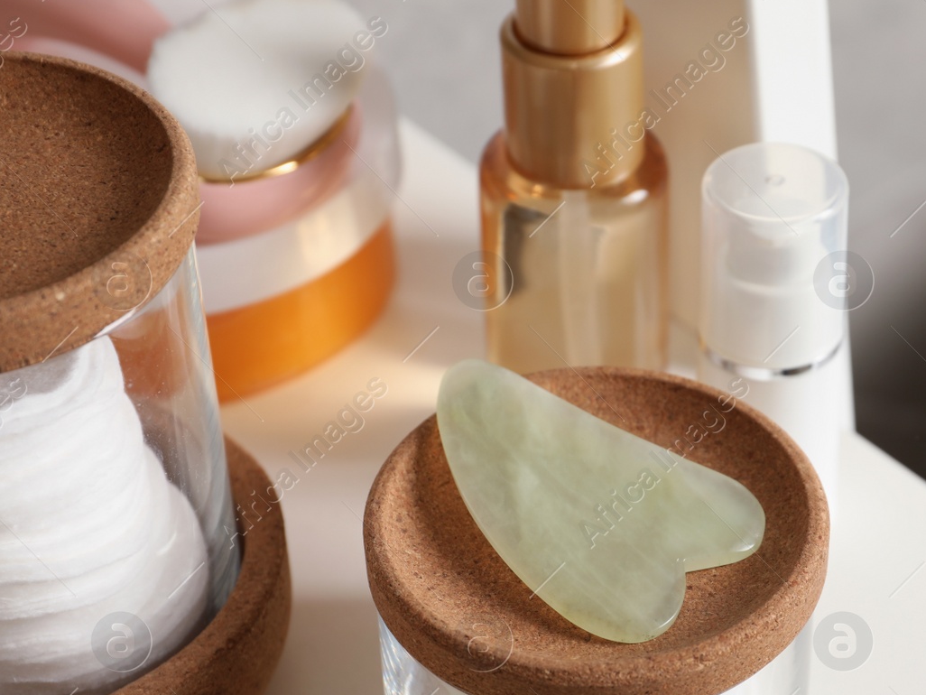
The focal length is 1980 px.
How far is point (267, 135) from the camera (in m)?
0.507
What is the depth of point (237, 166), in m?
0.507
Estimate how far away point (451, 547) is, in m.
0.424
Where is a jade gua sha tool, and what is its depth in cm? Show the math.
Pixel: (588, 502)
Opposite edges: (439, 406), (707, 568)
Size in pixels = sqrt((707 - 439)^2 + (568 - 406)^2) = 313 px
Physical size: about 6.8 cm
Depth = focal length * physical size / size in pixels = 1980 * 6.8 / 313 = 43.0 cm
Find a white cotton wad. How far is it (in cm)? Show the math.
Pixel: (259, 76)
Opposite edges: (172, 113), (369, 32)
Size in pixels = sqrt((369 - 172)^2 + (113 - 32)^2) = 213 px
Physical size: about 5.5 cm
Depth = focal length * physical size / size in pixels = 1980 * 5.5 / 213 = 51.1 cm
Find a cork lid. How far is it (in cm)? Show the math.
Pixel: (545, 644)
Opposite edges: (376, 597), (827, 541)
Size in pixels = sqrt((827 - 376)^2 + (597 - 541)^2) = 454 px
Physical size: about 9.4 cm
Depth = focal length * physical size / size in pixels = 1980 * 9.4 / 454 = 41.0 cm
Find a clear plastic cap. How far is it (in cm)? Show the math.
Pixel: (772, 257)
Opposite edges: (766, 370), (778, 145)
Size in pixels = sqrt((778 - 766)^2 + (370 - 145)^2) = 225 px
Physical size: about 5.4 cm
Depth = focal length * physical size / size in pixels = 1980 * 5.4 / 225 = 47.5 cm
